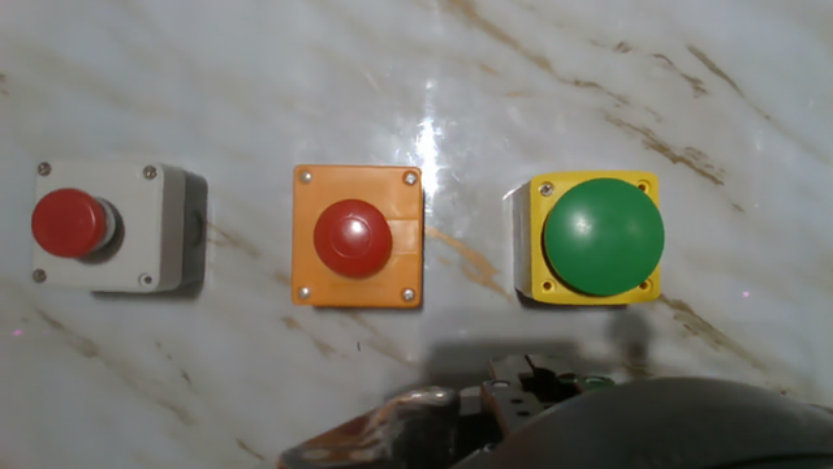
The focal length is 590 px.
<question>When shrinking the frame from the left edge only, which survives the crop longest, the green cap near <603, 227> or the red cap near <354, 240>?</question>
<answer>The green cap.</answer>
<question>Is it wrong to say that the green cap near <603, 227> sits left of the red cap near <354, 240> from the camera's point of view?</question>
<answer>Yes.</answer>
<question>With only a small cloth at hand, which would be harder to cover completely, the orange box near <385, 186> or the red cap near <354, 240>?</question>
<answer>The orange box.</answer>
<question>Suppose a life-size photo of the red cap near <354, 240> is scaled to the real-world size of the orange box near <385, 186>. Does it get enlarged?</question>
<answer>Yes.</answer>
